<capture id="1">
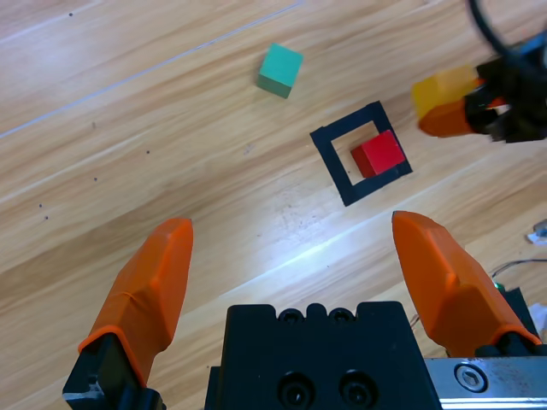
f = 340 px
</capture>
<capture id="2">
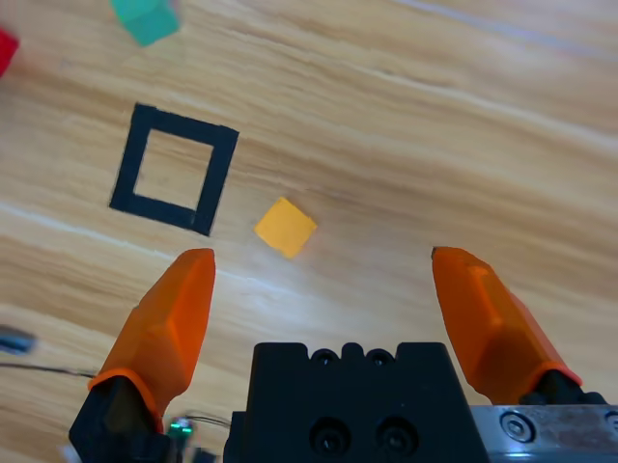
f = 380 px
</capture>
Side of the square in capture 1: right.
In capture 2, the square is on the left.
